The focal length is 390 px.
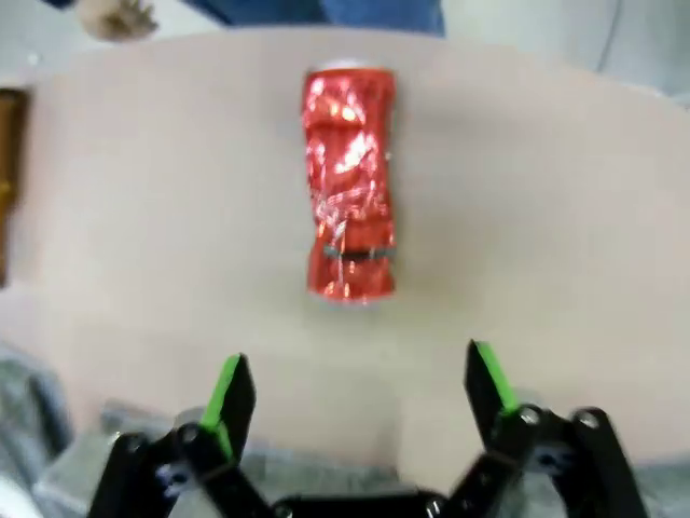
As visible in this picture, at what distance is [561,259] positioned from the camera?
0.227m

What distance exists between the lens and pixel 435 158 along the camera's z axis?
228 mm

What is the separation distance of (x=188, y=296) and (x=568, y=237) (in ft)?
0.873

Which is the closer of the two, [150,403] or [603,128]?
[603,128]

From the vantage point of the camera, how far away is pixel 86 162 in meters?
0.269

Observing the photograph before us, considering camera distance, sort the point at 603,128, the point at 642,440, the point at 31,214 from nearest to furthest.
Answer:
the point at 603,128, the point at 642,440, the point at 31,214

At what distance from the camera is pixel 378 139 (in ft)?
0.628

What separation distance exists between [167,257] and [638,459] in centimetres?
42.5

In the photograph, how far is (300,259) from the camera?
0.836 feet

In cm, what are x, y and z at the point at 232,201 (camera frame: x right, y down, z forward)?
(-7.5, -4.4, 25.5)

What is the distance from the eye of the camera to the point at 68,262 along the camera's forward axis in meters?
0.292

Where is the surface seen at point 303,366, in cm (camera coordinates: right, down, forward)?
(-2.9, 7.0, 27.1)

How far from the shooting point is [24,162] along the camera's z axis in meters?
0.283

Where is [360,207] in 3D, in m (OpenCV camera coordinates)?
(0.008, -0.030, 0.198)

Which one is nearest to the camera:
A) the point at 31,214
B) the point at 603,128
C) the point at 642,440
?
the point at 603,128

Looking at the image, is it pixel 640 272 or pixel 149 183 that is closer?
pixel 640 272

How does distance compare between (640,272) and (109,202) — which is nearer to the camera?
(640,272)

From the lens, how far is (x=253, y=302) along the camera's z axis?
0.267 metres

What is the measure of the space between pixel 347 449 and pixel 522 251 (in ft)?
0.627

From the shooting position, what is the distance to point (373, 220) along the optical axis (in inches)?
7.94

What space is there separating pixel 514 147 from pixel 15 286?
0.474m

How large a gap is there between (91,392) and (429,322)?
32.5 cm

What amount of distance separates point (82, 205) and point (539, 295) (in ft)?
1.167
